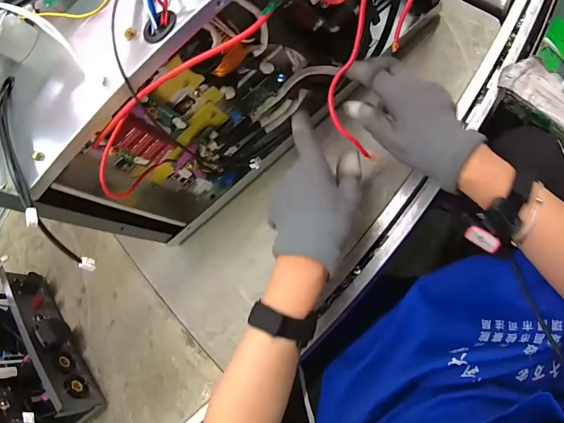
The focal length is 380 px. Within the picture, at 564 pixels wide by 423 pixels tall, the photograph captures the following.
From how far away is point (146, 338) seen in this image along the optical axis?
1.654 feet

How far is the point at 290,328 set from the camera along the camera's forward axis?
324mm

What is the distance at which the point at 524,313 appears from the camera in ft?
1.144

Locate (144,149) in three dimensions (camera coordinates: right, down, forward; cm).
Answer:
(-13.1, -5.8, 33.6)

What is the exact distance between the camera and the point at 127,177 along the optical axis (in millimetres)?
390

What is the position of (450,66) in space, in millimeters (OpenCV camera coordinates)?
(224, -179, 425)

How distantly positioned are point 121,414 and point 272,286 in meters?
0.380

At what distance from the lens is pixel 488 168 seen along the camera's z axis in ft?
0.983

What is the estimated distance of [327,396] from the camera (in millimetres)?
486

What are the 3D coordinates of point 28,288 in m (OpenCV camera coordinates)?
(-0.424, 0.144, 0.523)

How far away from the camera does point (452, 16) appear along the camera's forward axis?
43.4 centimetres

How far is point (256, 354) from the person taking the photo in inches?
12.38

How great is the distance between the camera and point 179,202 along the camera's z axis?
49.4 centimetres
